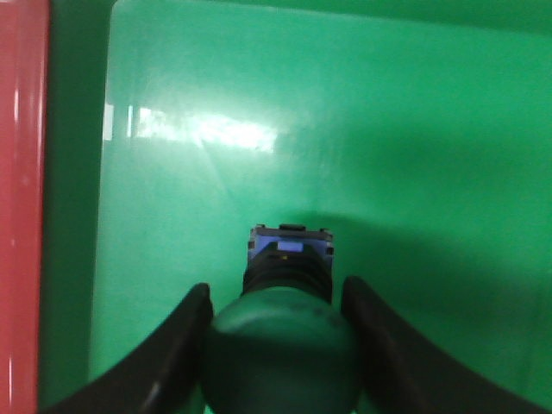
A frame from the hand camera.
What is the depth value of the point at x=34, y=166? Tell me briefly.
Estimated at 183 millimetres.
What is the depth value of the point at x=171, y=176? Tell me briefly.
Estimated at 207 millimetres.
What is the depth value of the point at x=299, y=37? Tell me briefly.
Estimated at 197 millimetres.
